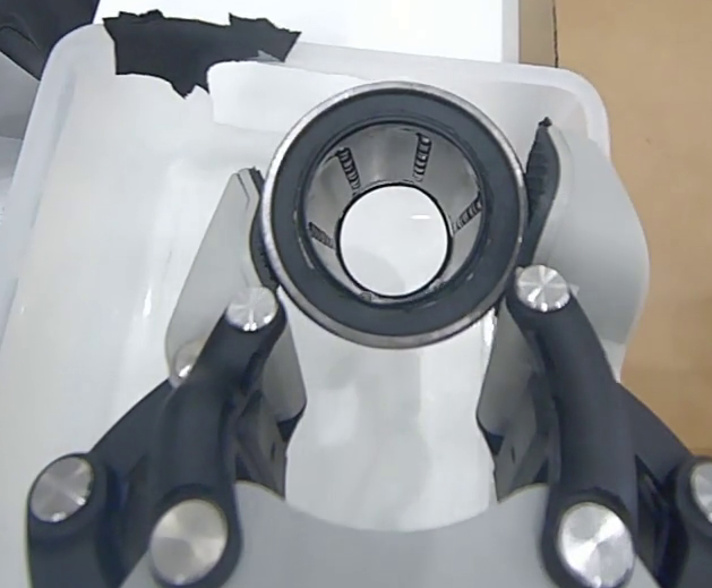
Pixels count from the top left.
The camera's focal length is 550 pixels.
The nearer to the camera, of the tray at pixel (x=51, y=105) and pixel (x=675, y=122), is the tray at pixel (x=51, y=105).
Measured from the camera, the box at pixel (x=706, y=71) is 0.277 metres away.
Pixel (x=114, y=386) is at a depth of 0.264 metres.
The distance between the camera and pixel (x=393, y=468) comes out to 0.260 metres.
